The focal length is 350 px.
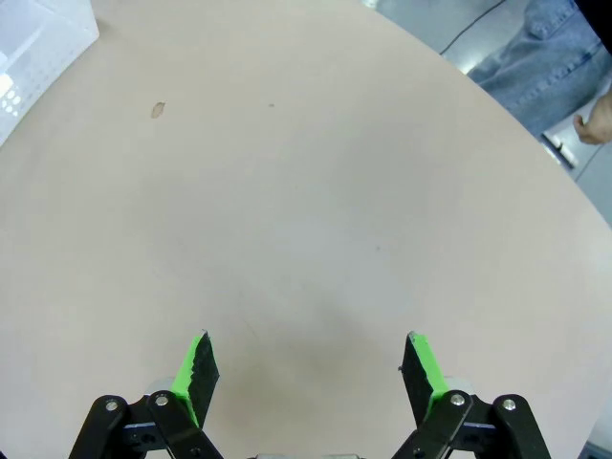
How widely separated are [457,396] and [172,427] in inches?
3.14

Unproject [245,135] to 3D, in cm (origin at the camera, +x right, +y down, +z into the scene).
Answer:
(-5.0, -8.6, 26.8)

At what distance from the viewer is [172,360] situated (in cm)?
23.2

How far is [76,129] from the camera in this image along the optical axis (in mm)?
248

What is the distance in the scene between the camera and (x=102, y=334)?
22.6 centimetres

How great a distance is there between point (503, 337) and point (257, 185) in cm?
25.1

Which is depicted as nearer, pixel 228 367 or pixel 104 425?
pixel 104 425

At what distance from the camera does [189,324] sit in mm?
238

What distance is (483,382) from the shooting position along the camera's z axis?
26.3 cm

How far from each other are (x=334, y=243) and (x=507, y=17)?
2.00 metres

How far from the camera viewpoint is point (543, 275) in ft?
0.95

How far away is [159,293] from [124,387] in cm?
8.0

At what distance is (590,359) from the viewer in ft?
0.94

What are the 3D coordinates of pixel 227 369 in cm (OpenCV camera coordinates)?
(-5.8, 9.2, 23.6)

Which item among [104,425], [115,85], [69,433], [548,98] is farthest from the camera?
[548,98]

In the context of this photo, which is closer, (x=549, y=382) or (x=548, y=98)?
(x=549, y=382)

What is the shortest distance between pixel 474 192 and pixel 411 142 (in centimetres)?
7.4

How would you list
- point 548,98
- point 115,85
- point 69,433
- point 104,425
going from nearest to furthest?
1. point 104,425
2. point 69,433
3. point 115,85
4. point 548,98

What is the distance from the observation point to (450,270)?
27.6 cm

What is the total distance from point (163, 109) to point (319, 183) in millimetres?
147

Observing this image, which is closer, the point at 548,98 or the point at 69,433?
the point at 69,433

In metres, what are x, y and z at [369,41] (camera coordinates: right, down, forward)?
(0.062, -0.201, 0.305)

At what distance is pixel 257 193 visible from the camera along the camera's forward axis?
0.26 meters
